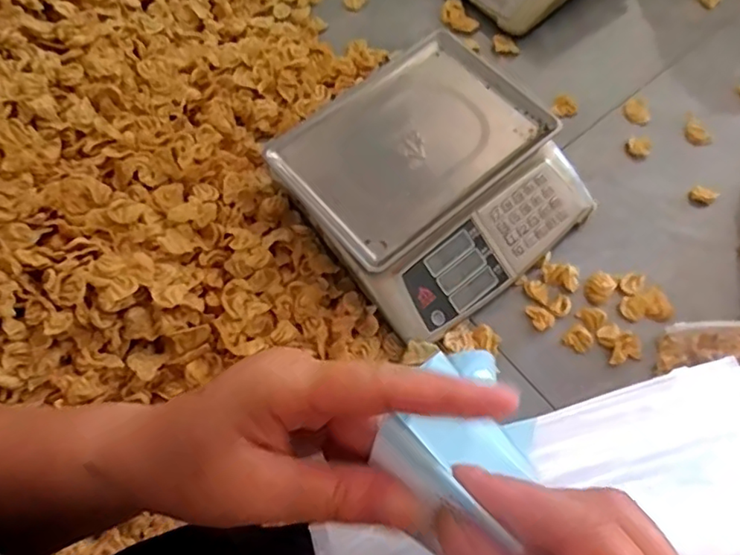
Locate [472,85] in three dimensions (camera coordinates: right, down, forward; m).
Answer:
(0.145, -0.272, 0.826)

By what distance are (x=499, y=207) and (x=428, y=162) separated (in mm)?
114

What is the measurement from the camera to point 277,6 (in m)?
1.041

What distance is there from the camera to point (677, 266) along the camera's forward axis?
2.747 ft

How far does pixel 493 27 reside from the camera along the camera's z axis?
1.004m

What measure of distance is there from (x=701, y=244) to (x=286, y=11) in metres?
0.784

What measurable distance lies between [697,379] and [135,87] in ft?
2.711

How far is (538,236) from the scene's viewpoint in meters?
0.804

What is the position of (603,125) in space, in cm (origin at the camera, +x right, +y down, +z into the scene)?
(36.6, -23.9, 91.5)

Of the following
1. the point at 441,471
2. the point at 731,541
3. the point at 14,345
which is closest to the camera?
the point at 441,471

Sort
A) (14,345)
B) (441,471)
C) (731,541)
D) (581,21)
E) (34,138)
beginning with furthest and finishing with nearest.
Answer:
(581,21), (34,138), (14,345), (731,541), (441,471)

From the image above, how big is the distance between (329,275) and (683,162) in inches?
22.48

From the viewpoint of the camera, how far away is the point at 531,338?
0.800m

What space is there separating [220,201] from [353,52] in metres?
0.363

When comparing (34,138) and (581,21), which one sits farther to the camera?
(581,21)

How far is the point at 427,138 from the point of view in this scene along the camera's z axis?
80.1 cm

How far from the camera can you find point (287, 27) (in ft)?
3.347

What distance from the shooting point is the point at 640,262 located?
839 mm

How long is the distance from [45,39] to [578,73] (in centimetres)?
84.8

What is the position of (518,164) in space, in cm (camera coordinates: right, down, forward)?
(19.8, -15.2, 77.9)

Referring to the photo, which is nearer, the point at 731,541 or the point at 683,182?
the point at 731,541

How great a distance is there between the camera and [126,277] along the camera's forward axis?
72.1 cm

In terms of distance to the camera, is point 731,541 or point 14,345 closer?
point 731,541
